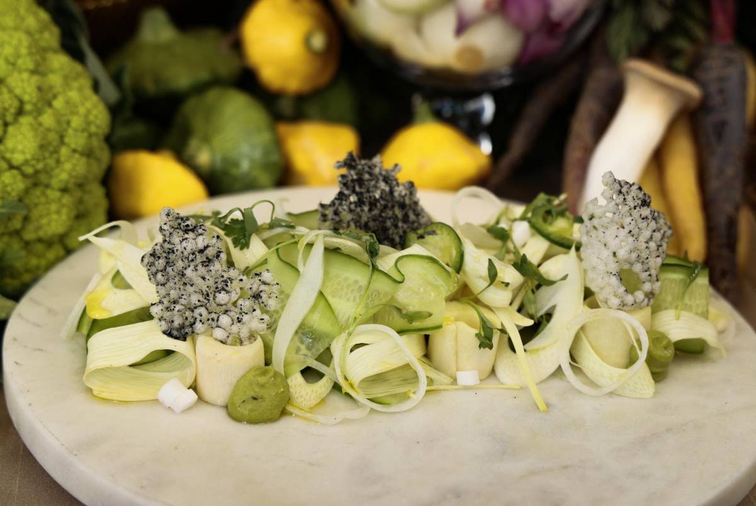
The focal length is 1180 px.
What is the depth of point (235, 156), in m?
0.688
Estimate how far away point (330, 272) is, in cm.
52.0
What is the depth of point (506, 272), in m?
0.534
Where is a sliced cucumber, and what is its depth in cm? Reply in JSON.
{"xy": [310, 325], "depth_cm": 51.5}
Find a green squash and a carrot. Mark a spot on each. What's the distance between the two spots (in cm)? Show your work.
Green squash: pixel (174, 58), depth ~ 72.3 cm
Carrot: pixel (590, 120), depth ~ 68.8 cm
Difference in the image plane ~ 25.2 cm
Depth difference = 72.3 - 68.8 = 3.5 cm
Distance = sqrt(difference in the image plane**2 + depth difference**2) = sqrt(25.2**2 + 3.5**2) = 25.4 cm
